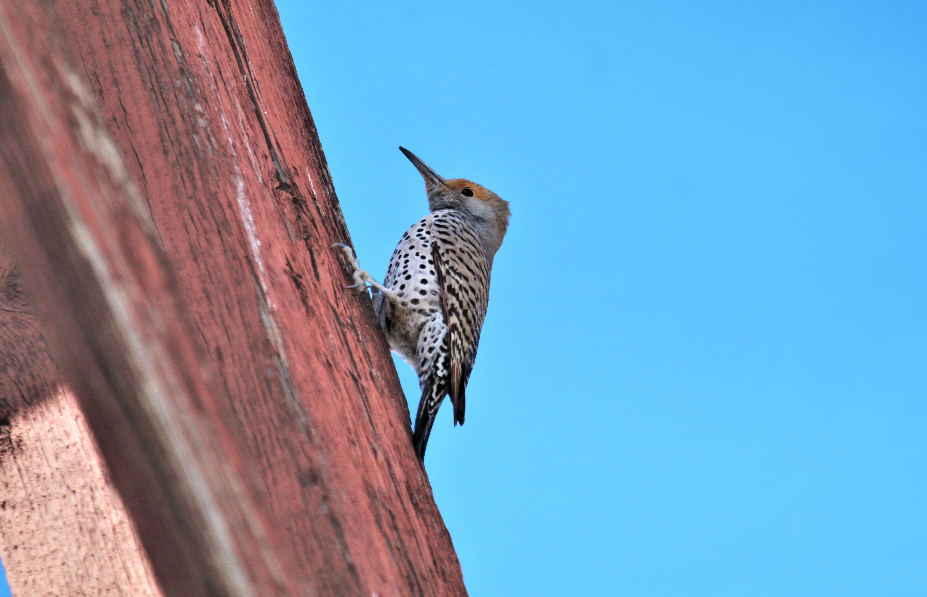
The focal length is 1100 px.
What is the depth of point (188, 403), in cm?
32.6
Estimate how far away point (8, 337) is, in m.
0.463
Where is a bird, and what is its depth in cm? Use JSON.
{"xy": [437, 291], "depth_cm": 79.6}
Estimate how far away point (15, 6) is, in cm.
33.3
